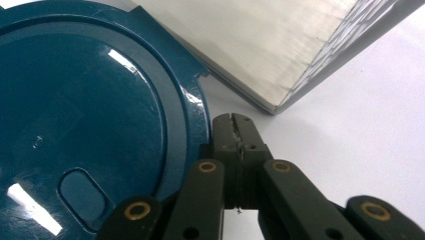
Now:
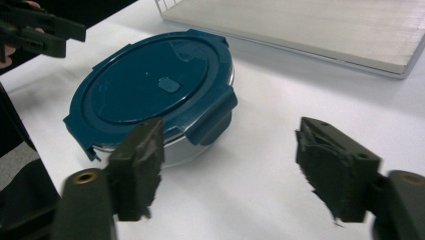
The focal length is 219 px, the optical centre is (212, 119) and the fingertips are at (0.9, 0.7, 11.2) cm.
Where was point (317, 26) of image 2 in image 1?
out of view
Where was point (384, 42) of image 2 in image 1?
[273, 54]
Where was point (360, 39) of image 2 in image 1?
[249, 41]
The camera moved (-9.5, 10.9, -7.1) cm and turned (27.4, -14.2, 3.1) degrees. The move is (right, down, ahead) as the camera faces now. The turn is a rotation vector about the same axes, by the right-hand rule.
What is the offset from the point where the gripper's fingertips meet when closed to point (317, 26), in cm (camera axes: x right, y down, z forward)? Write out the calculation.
Match in image 1: out of view, so can't triangulate
Depth by eye: about 28.0 cm
Right of the camera: about 13.6 cm
Down from the camera: about -12.1 cm
Offset = (right, down, depth) - fingertips = (13.6, -12.1, 28.0) - (0.9, 0.7, 11.2) = (12.7, -12.8, 16.8) cm
Would the fingertips close on that exact spot? no
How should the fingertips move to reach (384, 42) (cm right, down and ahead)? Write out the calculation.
Match in image 1: (273, 54)
Lens distortion: small
With the camera's turn undone = (273, 54) rotated by (-27.4, 14.2, -3.1) degrees = (334, 155)
Shift in y = 155 - 42 = 113 px
Pixels from centre = 155 - 119 = 36 px
Depth = (focal length * move down - pixels from centre * move ahead) / shift = (219 * 10.9 - 36 * (-7.1)) / 113 = (2387.1 - (-255.6)) / 113 = 2642.7 / 113 = 23.4 cm
Right of the camera: about 18.6 cm
Down from the camera: about -8.4 cm
Offset = (right, down, depth) - fingertips = (18.6, -8.4, 23.4) - (0.9, 0.7, 11.2) = (17.7, -9.1, 12.2) cm
Would the fingertips close on that exact spot? no
